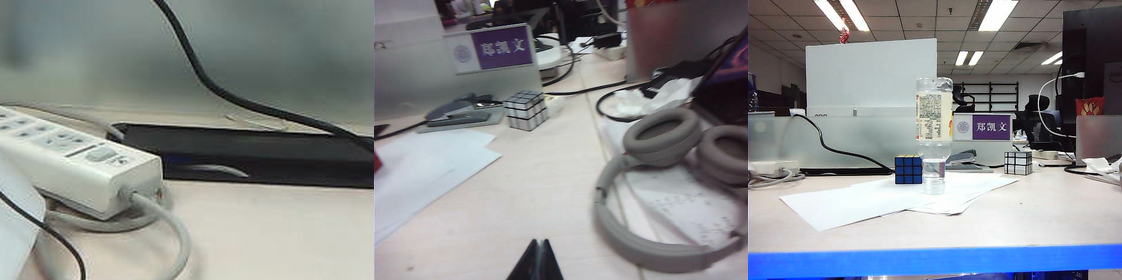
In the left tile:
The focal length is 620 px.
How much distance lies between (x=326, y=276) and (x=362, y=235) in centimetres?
6.5

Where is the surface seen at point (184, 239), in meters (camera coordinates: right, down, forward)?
(-0.002, 0.064, 0.399)

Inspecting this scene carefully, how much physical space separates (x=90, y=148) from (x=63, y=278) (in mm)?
111

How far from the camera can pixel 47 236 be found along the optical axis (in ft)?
1.39

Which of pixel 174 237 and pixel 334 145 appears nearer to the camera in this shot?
pixel 174 237

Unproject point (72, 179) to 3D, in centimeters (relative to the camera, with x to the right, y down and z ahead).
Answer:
(-7.8, 2.8, 43.1)

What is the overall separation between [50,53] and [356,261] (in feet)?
1.20

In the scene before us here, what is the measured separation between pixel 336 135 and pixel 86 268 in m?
0.29

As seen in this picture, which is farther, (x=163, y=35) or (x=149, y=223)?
(x=163, y=35)

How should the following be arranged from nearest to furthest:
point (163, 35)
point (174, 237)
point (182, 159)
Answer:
point (174, 237)
point (182, 159)
point (163, 35)

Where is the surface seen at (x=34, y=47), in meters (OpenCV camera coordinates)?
(-0.147, -0.088, 0.626)

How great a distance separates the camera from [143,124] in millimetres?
604

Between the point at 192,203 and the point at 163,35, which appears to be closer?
the point at 192,203

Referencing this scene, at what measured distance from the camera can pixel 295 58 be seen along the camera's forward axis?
63.2 cm

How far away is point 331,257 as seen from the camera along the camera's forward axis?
0.42 meters

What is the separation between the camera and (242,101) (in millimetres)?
529

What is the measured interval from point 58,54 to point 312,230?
1.045ft

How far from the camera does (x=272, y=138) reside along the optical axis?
1.910ft

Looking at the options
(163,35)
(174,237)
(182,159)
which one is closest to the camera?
(174,237)

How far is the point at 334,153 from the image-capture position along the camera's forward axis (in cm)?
55.3

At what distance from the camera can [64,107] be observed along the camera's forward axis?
25.56 inches

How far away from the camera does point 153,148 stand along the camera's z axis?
1.773ft

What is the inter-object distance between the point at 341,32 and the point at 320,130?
0.12 meters
